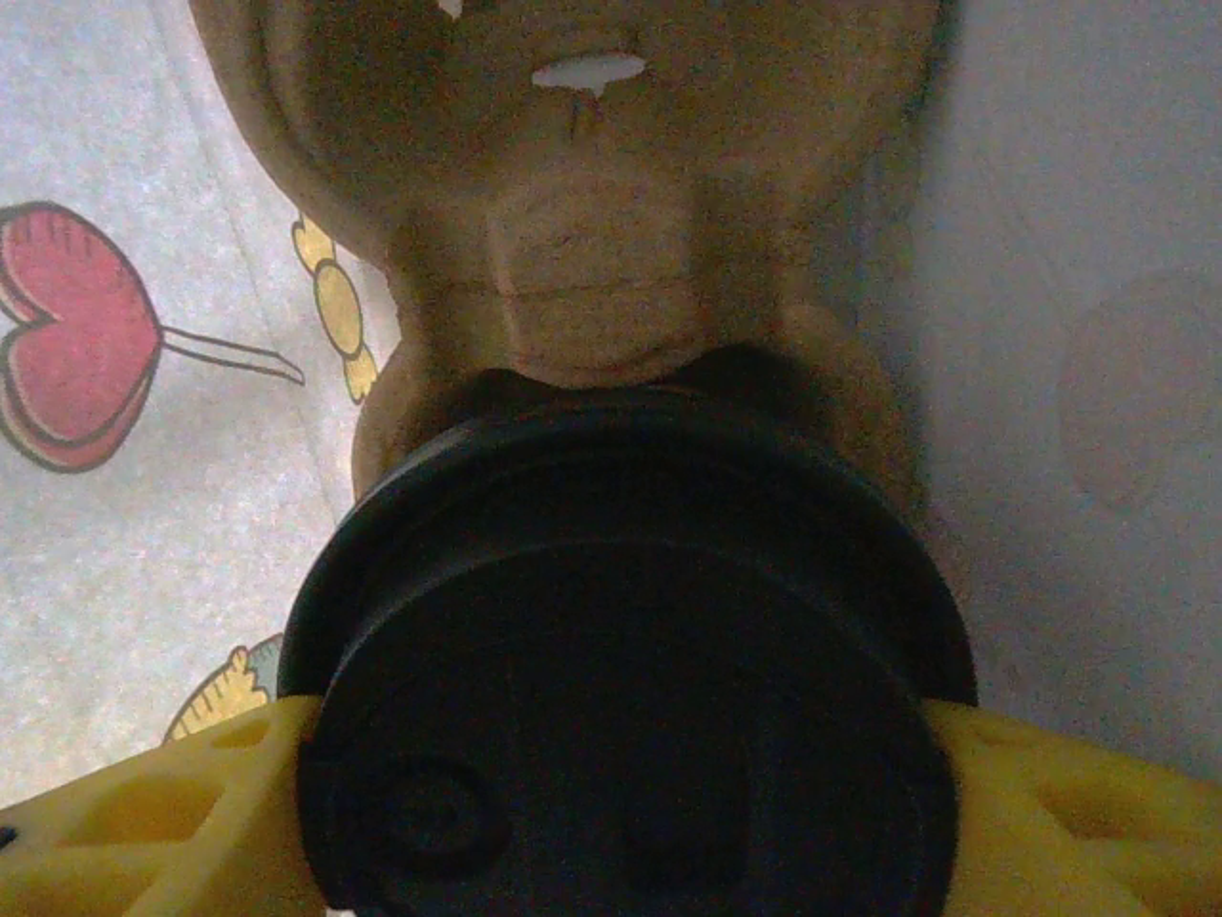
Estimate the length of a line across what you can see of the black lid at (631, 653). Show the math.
Real size ≈ 8.1 cm
Edge pixels: (283, 655), (968, 652)
Size in pixels = √((968 - 283)² + (655 - 652)²) = 685 px
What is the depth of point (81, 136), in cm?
8.8
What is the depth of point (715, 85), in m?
0.12
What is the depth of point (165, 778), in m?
0.07
